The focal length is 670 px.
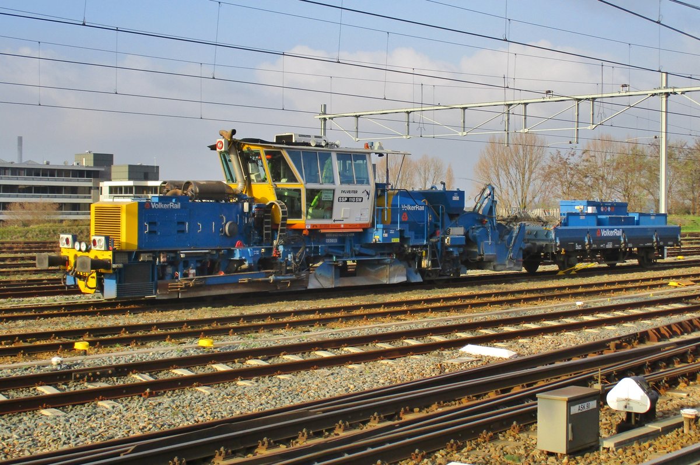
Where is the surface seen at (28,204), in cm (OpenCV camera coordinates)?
(-2987, -258, 6222)

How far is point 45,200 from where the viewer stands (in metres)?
72.6

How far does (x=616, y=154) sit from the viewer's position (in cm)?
5850

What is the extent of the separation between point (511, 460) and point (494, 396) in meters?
1.65

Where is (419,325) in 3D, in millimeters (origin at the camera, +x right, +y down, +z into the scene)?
(1285, 1730, 12438)

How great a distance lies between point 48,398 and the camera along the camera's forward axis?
23.3 ft

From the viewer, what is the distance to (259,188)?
1580cm

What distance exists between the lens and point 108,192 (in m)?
71.1

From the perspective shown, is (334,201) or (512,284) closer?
(334,201)

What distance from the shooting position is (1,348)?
9508mm

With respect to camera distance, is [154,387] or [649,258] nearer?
[154,387]

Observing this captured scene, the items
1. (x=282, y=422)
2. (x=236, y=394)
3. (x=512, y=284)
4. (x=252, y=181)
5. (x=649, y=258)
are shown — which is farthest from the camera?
(x=649, y=258)

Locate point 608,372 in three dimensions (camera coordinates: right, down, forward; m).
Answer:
(3.23, 1.75, 8.38)

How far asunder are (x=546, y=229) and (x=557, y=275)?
1.77m

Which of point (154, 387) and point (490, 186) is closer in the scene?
point (154, 387)

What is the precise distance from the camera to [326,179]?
53.1 feet

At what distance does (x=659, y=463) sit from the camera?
17.2 ft

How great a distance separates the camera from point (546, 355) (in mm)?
9258

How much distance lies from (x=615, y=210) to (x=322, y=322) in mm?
19047

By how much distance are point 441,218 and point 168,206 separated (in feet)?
26.0

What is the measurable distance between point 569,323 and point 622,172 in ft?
166

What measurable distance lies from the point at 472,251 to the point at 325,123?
12415 millimetres

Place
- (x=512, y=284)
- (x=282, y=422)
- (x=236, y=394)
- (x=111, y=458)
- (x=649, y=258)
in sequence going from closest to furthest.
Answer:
(x=111, y=458) → (x=282, y=422) → (x=236, y=394) → (x=512, y=284) → (x=649, y=258)
